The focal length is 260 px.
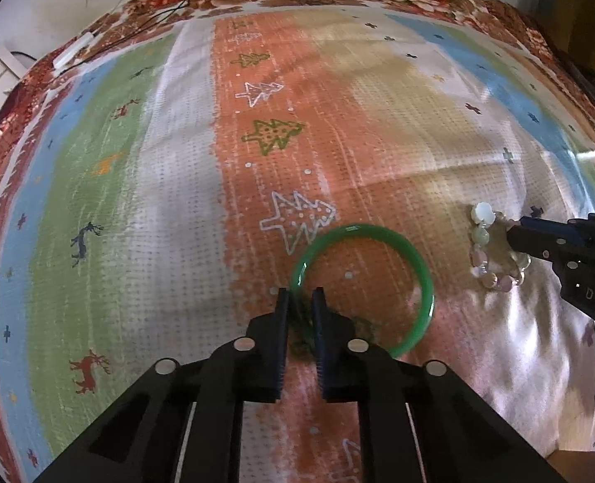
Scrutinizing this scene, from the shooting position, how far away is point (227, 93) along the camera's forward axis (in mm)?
189

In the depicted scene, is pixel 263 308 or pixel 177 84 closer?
pixel 263 308

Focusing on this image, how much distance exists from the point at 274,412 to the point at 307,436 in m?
0.02

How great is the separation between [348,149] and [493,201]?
0.11 metres

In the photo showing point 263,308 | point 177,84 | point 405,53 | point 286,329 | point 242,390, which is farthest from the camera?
point 405,53

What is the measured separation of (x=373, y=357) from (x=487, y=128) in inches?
8.88

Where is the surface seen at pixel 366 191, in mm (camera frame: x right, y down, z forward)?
(40, -29, 143)

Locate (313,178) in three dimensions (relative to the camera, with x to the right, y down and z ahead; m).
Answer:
(0.009, -0.037, 0.148)

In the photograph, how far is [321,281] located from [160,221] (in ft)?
0.33

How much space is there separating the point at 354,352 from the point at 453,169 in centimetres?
14.4

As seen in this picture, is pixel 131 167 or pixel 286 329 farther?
pixel 131 167

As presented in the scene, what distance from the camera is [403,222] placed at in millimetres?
134

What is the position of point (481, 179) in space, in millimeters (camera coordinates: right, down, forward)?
(132, -44, 144)

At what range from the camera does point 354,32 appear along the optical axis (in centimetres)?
25.1

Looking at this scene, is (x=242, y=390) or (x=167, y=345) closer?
(x=242, y=390)

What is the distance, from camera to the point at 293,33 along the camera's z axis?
0.808 feet

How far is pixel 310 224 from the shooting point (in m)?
0.14

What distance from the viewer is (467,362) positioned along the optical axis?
0.328 feet

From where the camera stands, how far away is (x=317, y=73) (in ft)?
0.65

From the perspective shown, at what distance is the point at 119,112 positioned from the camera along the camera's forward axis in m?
0.19

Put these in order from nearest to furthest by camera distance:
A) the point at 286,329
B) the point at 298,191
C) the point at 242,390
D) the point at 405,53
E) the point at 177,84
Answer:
the point at 242,390
the point at 286,329
the point at 298,191
the point at 177,84
the point at 405,53

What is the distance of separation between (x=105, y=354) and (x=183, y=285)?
2.55 inches

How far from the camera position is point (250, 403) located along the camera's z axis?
0.312ft
